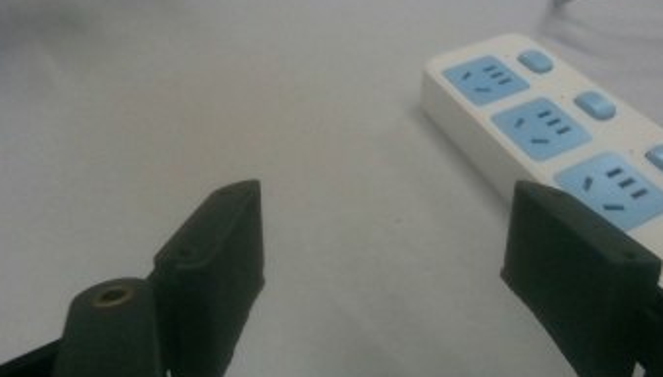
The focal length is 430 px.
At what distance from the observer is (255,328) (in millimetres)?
175

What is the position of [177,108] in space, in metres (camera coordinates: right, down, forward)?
(-0.095, -0.049, 0.267)

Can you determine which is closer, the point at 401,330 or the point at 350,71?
the point at 401,330

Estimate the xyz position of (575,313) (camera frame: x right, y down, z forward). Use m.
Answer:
(0.045, 0.023, 0.076)

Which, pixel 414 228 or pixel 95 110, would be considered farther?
pixel 95 110

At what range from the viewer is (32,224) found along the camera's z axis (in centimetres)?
21.7

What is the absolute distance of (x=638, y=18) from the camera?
0.296 m

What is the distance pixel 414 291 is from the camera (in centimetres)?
17.9

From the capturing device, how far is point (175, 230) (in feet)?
0.683

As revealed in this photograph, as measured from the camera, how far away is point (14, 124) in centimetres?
26.8

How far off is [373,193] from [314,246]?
41 millimetres

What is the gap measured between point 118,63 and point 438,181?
23.7cm

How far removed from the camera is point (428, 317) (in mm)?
172

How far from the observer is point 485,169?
0.207m

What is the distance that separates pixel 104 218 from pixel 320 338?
4.96 inches

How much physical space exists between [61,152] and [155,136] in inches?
2.10

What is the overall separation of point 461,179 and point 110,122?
0.209m

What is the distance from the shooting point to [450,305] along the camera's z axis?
17.4cm

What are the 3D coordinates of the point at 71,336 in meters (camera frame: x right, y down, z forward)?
(-0.035, 0.020, 0.059)

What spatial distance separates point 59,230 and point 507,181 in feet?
0.711

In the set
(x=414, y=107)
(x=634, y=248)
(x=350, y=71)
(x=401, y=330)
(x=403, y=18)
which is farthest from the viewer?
(x=403, y=18)

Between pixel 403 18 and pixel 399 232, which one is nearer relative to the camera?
pixel 399 232

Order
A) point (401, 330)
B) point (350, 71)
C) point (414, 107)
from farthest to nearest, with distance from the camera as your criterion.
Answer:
point (350, 71), point (414, 107), point (401, 330)
